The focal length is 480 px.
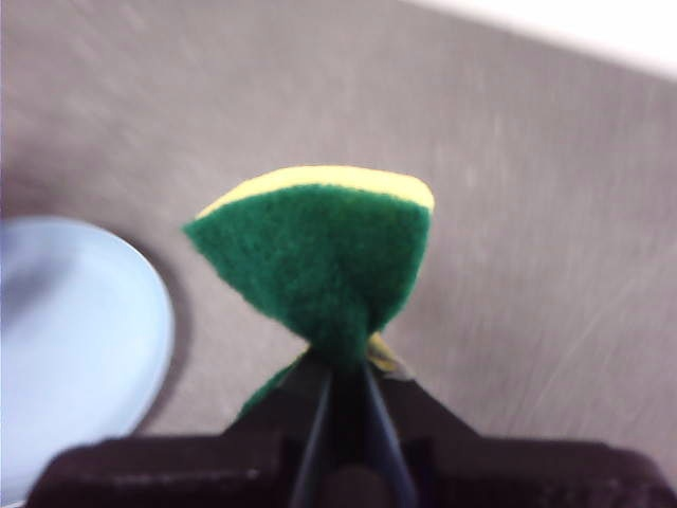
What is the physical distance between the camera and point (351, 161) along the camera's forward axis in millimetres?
462

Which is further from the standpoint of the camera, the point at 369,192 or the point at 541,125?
the point at 541,125

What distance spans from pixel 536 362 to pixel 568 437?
58mm

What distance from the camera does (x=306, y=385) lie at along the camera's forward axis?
0.322 ft

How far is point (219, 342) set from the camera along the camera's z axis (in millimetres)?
361

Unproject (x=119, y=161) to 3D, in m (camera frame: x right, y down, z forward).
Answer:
(-0.203, -0.081, 0.427)

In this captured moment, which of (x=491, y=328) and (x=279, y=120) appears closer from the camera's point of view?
(x=491, y=328)

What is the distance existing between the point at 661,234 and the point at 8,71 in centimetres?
65.4

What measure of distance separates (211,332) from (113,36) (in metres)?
0.351

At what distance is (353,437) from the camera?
114mm

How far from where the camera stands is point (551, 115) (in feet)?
1.741

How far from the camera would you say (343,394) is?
11.6 cm

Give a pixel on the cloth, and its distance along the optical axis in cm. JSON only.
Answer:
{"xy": [318, 255], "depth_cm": 11.2}

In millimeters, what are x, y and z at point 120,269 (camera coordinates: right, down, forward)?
(-172, 13, 364)

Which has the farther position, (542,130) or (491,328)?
(542,130)

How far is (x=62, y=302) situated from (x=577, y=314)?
0.410 metres

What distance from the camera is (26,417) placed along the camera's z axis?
1.018 ft

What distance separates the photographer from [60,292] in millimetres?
354
